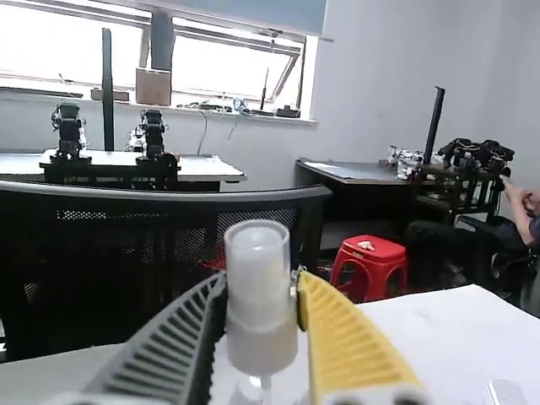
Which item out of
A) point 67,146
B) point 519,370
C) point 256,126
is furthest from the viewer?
point 256,126

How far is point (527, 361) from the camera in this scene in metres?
0.49

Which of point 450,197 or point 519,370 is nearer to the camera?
point 519,370

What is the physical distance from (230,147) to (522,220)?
1279 mm

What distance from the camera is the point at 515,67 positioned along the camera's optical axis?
81.79 inches

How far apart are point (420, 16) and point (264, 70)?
0.97m

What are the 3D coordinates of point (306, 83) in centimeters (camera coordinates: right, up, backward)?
(19.0, 62.1, -201.5)

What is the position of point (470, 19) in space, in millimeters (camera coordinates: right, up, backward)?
(1179, 1072, -2251)

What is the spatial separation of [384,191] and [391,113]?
57.0cm

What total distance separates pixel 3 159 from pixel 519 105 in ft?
7.94

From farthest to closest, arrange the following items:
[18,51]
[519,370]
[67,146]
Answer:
[18,51]
[67,146]
[519,370]

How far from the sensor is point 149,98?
66.83 inches

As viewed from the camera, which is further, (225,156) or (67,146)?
(225,156)

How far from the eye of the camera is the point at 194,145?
185.0 cm

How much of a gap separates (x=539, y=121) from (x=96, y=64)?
7.204ft

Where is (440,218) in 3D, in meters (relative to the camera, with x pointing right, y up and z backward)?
(0.774, -0.081, -1.739)

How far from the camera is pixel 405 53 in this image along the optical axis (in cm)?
217.2

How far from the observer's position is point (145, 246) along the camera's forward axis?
20.45 inches

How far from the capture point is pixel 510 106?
211.3 centimetres

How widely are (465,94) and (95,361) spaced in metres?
2.46

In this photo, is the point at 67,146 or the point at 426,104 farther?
the point at 426,104

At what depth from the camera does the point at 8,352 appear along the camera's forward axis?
0.53 meters

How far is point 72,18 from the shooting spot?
1591mm
